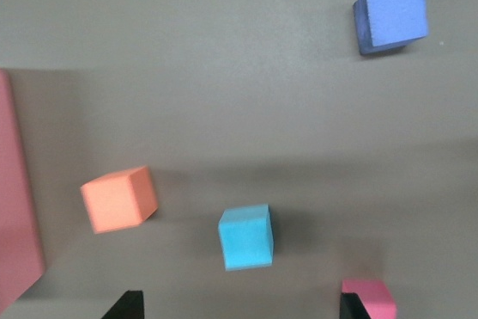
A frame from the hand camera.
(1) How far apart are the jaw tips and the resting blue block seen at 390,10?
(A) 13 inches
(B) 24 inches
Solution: (A)
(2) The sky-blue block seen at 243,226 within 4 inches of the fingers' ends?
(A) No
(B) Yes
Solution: (A)
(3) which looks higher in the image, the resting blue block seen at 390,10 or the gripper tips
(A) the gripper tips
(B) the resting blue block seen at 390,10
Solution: (B)
